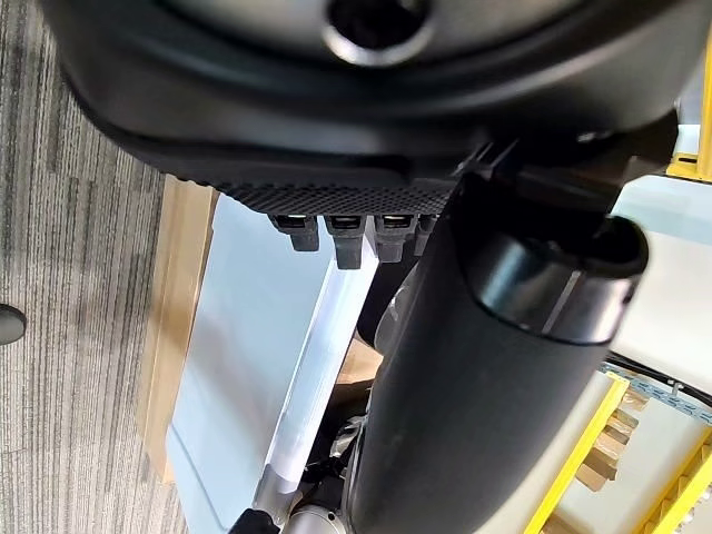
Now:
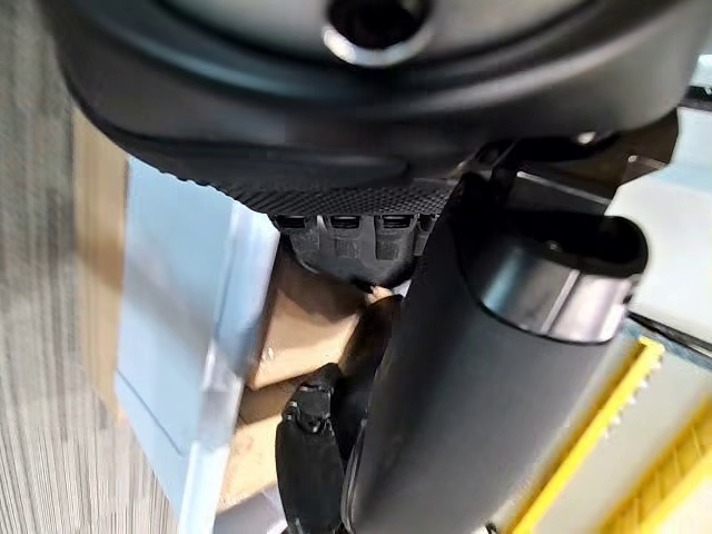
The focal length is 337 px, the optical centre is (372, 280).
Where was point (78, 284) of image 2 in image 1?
[146, 341]
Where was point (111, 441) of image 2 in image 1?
[150, 494]
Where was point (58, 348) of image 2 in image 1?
[117, 399]
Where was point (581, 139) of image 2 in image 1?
on the gripper
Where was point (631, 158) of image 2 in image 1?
on the gripper
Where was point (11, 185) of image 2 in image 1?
[102, 251]
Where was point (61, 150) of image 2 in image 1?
[147, 222]
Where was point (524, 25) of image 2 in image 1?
on the gripper
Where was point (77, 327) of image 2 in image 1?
[136, 379]
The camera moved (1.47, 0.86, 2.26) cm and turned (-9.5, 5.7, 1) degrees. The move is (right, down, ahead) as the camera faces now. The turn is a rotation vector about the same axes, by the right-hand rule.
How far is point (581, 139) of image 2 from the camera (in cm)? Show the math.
Same point in image 1: it moves with the camera, so can't triangulate
Depth by eye ≈ 5.0 cm
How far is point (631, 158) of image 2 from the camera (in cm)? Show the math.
Same point in image 1: it moves with the camera, so can't triangulate
Depth by eye ≈ 5.2 cm
